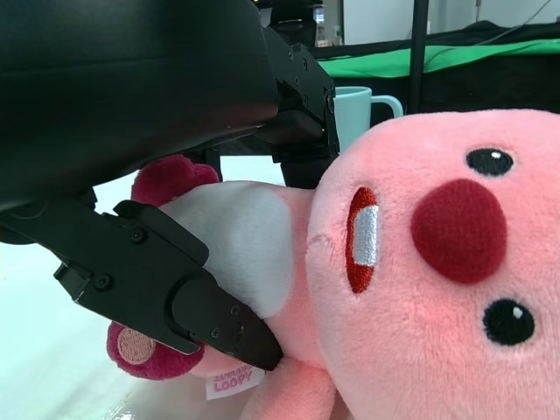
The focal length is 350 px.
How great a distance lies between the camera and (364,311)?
7.4 cm

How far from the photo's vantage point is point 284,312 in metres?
0.098

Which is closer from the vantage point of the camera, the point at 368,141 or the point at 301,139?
the point at 368,141

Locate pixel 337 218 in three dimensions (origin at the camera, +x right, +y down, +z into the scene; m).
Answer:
(0.013, 0.002, 0.083)

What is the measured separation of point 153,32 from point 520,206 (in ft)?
0.252

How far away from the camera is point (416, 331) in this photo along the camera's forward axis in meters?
0.068

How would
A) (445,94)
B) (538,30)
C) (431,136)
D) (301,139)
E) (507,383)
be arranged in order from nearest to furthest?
1. (507,383)
2. (431,136)
3. (301,139)
4. (445,94)
5. (538,30)

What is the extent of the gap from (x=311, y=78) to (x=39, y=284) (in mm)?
217

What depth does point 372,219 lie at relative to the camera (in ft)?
0.257

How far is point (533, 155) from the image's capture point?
0.073 m

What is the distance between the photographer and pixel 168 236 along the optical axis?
0.295 feet

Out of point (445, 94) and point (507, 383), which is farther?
point (445, 94)

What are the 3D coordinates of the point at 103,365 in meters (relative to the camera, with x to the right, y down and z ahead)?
(-0.084, 0.072, 0.159)

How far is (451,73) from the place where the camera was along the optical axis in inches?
25.05

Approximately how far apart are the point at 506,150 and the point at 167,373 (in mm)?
98

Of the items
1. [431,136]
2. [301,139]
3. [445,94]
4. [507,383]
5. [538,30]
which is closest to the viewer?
[507,383]

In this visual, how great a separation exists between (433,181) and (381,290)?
27mm

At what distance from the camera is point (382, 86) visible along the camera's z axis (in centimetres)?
75.7

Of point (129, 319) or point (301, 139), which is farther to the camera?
point (301, 139)

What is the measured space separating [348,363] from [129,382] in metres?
0.116

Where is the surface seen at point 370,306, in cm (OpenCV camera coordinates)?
(1.8, 2.0, 7.3)

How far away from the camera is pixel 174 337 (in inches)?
3.46

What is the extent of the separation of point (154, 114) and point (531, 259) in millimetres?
76
